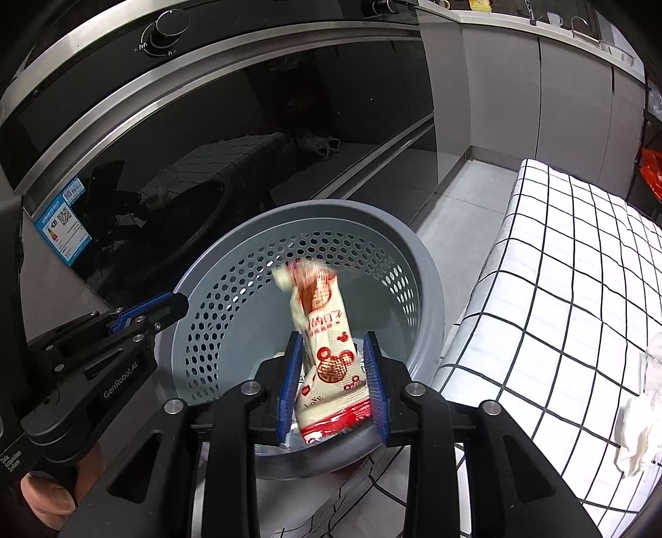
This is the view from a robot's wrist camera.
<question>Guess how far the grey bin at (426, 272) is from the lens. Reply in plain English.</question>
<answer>17.0 centimeters.</answer>
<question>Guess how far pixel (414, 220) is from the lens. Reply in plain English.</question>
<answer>82.3 centimeters.</answer>
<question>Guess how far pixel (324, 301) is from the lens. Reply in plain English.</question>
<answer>10.9 centimeters.</answer>
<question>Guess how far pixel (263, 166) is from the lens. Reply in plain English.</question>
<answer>32.0 centimeters.</answer>
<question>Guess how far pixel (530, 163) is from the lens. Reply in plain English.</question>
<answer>26.9 centimeters.</answer>
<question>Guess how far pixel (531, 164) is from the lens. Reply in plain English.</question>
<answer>26.7 centimeters.</answer>
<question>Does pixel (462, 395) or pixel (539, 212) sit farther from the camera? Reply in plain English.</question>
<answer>pixel (539, 212)</answer>
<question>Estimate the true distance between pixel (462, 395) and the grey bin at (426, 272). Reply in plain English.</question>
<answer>They're about 8.8 centimeters apart.</answer>
